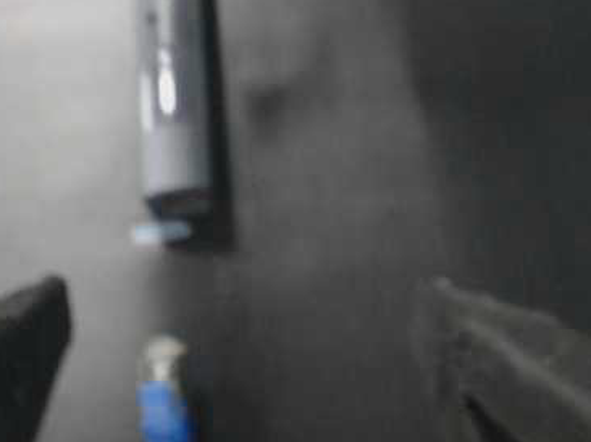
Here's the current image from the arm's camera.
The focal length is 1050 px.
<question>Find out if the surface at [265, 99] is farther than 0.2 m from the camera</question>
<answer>yes</answer>
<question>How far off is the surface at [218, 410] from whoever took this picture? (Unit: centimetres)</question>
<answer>30.1 cm</answer>
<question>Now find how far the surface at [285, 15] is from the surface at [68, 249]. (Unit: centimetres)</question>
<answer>11.1 cm</answer>
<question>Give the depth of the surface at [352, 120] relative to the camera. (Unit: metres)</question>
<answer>0.345 m</answer>
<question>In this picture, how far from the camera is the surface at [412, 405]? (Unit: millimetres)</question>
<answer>300 mm</answer>
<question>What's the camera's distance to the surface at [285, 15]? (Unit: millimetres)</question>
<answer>365 mm</answer>
